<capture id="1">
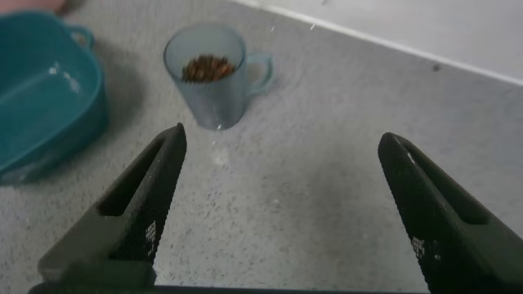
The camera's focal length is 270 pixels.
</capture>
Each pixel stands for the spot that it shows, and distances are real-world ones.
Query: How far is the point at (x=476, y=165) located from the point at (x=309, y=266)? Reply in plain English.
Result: The distance separating the point at (x=476, y=165) and the point at (x=309, y=266) is roughly 25.6 cm.
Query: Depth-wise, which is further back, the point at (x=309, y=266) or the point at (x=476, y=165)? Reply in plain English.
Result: As for the point at (x=309, y=266) and the point at (x=476, y=165), the farther away is the point at (x=476, y=165).
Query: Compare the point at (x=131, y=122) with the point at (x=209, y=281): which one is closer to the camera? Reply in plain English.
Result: Of the two, the point at (x=131, y=122) and the point at (x=209, y=281), the one nearest the camera is the point at (x=209, y=281).
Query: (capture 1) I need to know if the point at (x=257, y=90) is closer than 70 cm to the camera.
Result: Yes
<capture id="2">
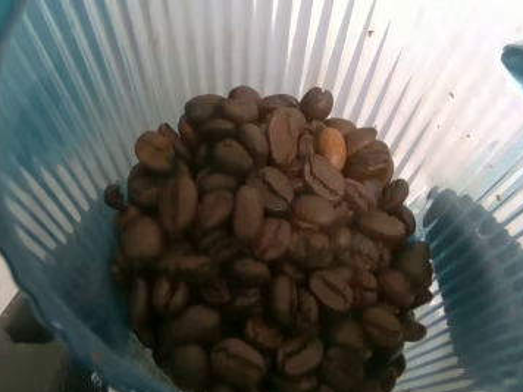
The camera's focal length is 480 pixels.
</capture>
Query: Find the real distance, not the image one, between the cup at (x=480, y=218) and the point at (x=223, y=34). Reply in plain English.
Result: The cup at (x=480, y=218) and the point at (x=223, y=34) sit about 8.4 cm from each other.
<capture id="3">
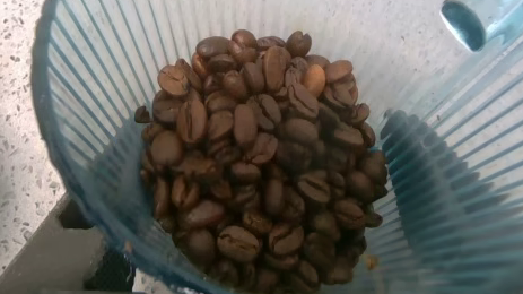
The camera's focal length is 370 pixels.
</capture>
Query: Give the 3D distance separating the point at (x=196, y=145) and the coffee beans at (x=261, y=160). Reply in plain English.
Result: The distance from the point at (x=196, y=145) to the coffee beans at (x=261, y=160) is 1.9 cm.
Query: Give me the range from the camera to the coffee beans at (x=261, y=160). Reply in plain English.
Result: Measured from the camera, the coffee beans at (x=261, y=160) are 10.5 cm away.
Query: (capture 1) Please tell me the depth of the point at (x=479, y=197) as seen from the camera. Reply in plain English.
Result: From the lens, the point at (x=479, y=197) is about 32.3 cm away.
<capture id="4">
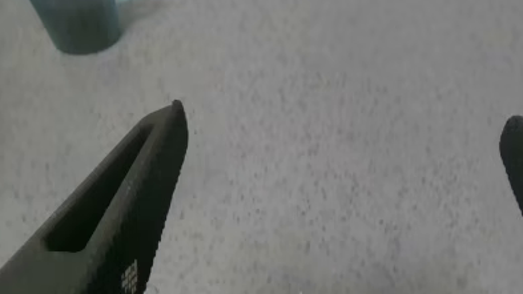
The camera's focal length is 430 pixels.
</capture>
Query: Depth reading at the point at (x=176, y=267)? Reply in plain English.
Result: The distance between the lens and the point at (x=176, y=267) is 31.1 cm.
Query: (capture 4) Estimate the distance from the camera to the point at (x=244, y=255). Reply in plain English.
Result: The camera sees the point at (x=244, y=255) at a depth of 31.5 cm.
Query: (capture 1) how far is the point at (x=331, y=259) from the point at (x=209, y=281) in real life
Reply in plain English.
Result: The point at (x=209, y=281) and the point at (x=331, y=259) are 13.5 cm apart.
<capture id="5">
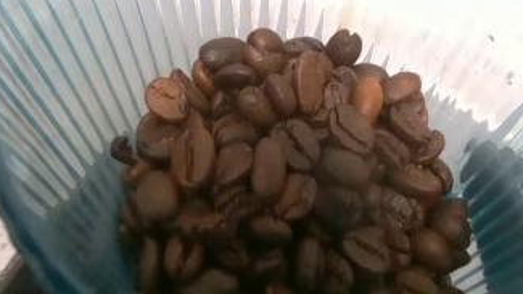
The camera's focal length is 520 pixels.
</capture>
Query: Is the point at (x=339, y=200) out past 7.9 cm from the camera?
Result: Yes
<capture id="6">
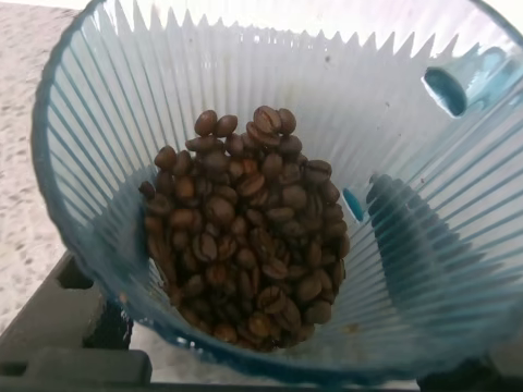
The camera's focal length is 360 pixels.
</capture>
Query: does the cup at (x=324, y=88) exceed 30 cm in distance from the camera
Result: No
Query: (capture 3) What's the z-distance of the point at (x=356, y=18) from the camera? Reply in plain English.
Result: The point at (x=356, y=18) lies at roughly 13.4 cm from the camera.
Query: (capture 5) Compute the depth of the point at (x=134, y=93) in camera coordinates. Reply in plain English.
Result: The distance between the lens and the point at (x=134, y=93) is 11.8 cm.
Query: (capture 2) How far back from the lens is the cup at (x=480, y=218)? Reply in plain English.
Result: The distance from the camera to the cup at (x=480, y=218) is 12.7 cm.
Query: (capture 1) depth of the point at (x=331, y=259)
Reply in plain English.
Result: Relative to the camera, the point at (x=331, y=259) sits at a depth of 29.2 cm.
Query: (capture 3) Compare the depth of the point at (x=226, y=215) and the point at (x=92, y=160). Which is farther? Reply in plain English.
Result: Of the point at (x=226, y=215) and the point at (x=92, y=160), the one sitting further away is the point at (x=226, y=215).
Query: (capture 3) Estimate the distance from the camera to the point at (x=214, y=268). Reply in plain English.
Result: Looking through the camera, the point at (x=214, y=268) is about 10.2 cm away.
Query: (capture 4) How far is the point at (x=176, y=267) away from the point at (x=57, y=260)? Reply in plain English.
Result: distance from the point at (x=176, y=267) to the point at (x=57, y=260) is roughly 24.2 cm
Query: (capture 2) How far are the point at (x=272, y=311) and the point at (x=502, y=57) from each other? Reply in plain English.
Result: The actual distance between the point at (x=272, y=311) and the point at (x=502, y=57) is close to 8.4 cm.
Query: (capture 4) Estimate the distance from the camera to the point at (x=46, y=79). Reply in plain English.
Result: Relative to the camera, the point at (x=46, y=79) sits at a depth of 45.8 cm.
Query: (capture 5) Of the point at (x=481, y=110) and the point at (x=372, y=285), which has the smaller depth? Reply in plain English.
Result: Comparing how far the point at (x=481, y=110) and the point at (x=372, y=285) are from the camera, the nearer is the point at (x=372, y=285).
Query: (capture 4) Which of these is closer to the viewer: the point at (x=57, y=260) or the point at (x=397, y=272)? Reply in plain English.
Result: The nearer to the camera, of the point at (x=57, y=260) and the point at (x=397, y=272), is the point at (x=57, y=260).
